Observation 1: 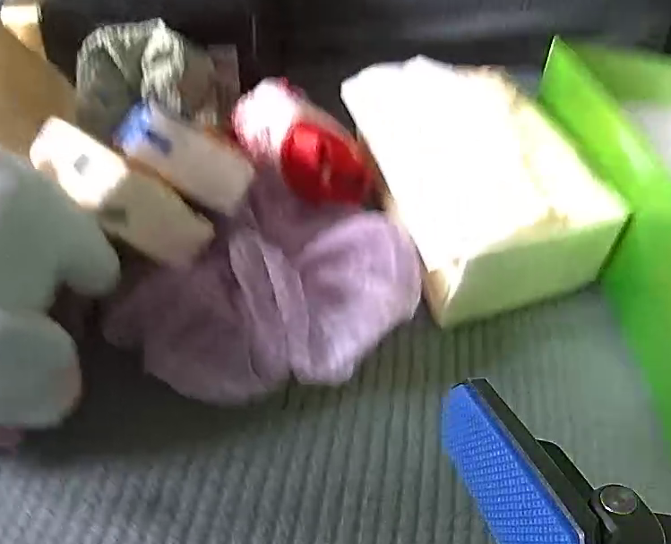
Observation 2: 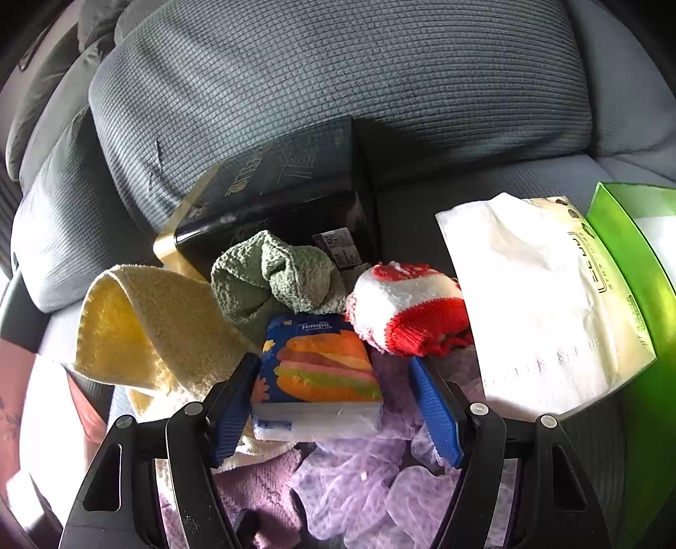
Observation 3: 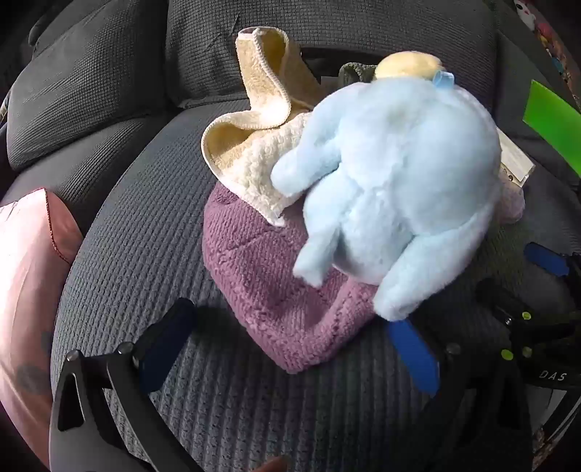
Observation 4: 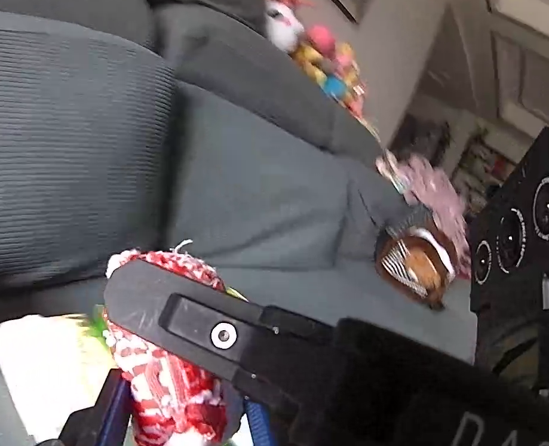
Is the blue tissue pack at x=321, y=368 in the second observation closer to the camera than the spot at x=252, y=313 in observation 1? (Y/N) Y.
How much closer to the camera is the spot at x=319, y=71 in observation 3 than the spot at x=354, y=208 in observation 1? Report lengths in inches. 3.0 inches.
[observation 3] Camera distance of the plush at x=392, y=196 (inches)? About 2.6 inches.
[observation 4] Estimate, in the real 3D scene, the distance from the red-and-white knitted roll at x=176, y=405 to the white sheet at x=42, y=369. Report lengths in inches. About 8.6 inches.
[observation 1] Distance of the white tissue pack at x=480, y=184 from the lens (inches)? About 8.2 inches.
